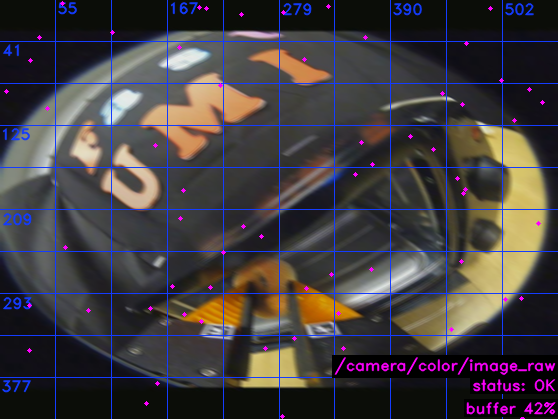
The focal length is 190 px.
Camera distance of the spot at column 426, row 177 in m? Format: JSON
{"result_m": 0.094}
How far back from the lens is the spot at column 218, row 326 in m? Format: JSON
{"result_m": 0.070}
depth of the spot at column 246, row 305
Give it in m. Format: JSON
{"result_m": 0.103}
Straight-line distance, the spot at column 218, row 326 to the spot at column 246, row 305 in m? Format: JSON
{"result_m": 0.034}
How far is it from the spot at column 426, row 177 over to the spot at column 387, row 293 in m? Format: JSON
{"result_m": 0.116}
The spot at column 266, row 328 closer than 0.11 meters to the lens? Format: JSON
{"result": false}
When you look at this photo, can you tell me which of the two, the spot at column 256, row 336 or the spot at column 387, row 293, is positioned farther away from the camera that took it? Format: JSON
{"result": "spot at column 256, row 336"}
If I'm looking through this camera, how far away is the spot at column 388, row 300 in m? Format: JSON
{"result_m": 0.134}
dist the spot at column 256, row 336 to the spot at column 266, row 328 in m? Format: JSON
{"result_m": 0.019}
